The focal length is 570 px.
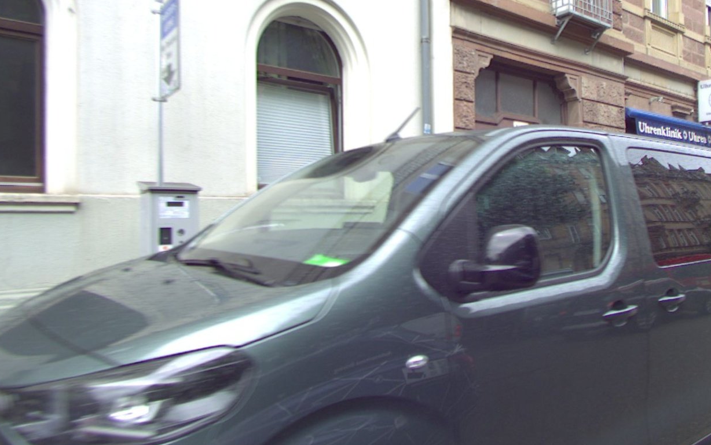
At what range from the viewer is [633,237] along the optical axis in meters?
2.42

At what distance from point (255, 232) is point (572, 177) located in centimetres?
165

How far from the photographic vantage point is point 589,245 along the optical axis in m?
2.56

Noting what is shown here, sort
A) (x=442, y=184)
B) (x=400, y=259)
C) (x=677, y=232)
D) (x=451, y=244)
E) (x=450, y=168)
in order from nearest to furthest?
1. (x=442, y=184)
2. (x=450, y=168)
3. (x=677, y=232)
4. (x=451, y=244)
5. (x=400, y=259)

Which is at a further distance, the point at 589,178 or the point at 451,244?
the point at 451,244

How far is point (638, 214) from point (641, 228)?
3.0 inches

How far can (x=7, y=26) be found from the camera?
4912 mm

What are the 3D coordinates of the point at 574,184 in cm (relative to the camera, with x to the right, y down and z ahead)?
(104, -17, 262)

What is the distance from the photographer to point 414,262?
3554 mm

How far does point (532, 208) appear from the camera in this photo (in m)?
2.09

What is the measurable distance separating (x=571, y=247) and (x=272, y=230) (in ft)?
5.10

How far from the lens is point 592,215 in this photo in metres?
2.55

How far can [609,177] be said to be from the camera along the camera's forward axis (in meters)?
2.50

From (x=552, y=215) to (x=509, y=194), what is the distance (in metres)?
0.52

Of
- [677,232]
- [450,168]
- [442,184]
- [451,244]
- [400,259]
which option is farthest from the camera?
[400,259]

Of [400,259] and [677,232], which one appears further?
[400,259]

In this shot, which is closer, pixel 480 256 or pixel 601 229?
pixel 601 229

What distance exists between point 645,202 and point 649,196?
34 mm

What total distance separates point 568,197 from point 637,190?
0.33 m

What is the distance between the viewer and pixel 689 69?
10512 millimetres

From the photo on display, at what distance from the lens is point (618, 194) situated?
2.46 meters

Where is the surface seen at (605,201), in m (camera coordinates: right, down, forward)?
(1.14, -0.09, 2.51)

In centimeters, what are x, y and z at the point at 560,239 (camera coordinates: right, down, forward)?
(101, 8, 275)
